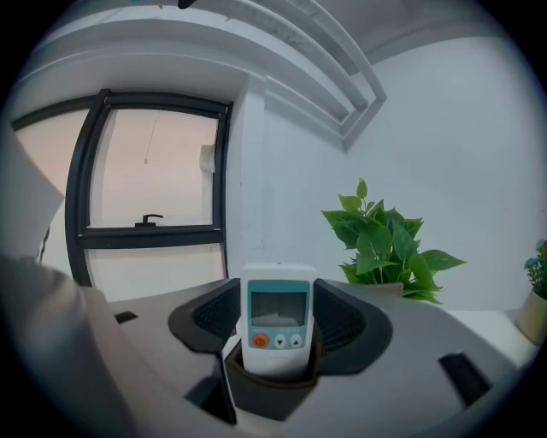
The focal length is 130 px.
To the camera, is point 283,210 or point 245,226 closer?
point 245,226

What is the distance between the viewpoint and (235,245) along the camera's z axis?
57.4 cm

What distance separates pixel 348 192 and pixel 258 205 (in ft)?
3.059

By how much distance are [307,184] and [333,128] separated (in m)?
0.781

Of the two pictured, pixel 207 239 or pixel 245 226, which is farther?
pixel 207 239

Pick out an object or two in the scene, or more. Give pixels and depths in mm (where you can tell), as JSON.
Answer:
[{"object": "remote control", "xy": [278, 318], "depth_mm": 81}, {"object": "dark-framed window", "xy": [150, 185]}]

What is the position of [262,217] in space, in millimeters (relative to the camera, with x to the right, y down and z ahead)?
(-55, -5, 558)

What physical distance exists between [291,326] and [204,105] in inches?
42.25

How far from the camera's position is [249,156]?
0.513 m

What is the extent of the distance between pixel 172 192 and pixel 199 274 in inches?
19.94

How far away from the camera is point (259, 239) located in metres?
0.546

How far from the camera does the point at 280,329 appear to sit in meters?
0.079

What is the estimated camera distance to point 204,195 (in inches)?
28.25

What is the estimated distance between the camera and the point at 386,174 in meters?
0.794

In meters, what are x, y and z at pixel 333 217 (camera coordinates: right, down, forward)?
(0.133, -0.003, 0.283)

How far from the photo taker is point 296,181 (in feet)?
2.330

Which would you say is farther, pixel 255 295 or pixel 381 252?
pixel 381 252

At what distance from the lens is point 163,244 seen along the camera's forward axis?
1.835 ft
